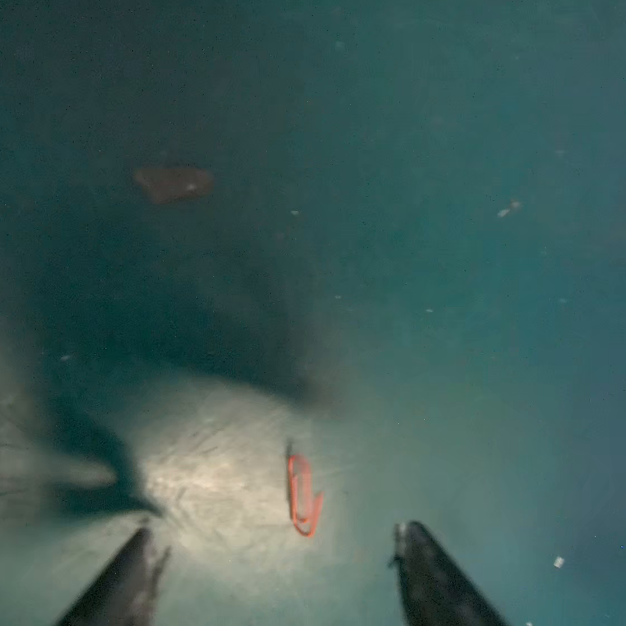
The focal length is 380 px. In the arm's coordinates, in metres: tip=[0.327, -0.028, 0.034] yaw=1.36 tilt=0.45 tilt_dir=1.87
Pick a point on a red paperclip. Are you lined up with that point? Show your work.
Red paperclip: at (306, 507)
Going straight down, the gripper lands at: (250, 477)
Gap right in the image ≈ 0.020 m
Gap up in the image ≈ -0.016 m
Image right, in the arm's axes = (cos(yaw), sin(yaw)) = (cos(1.36), sin(1.36)) = (0.209, 0.978)
Image up, in the arm's axes = (-sin(yaw), cos(yaw)) = (-0.978, 0.209)
Move = gap right × image right + gap up × image up = 0.020 × (0.209, 0.978) + (-0.016) × (-0.978, 0.209) = (0.020, 0.016) m
New position = tip + move = (0.327, -0.028) + (0.020, 0.016) = (0.347, -0.012) m
Distance to move = √(0.020² + 0.016²) = 0.026 m
Lined up (within 0.02 m)? 0.026 ≥ 0.02, so no
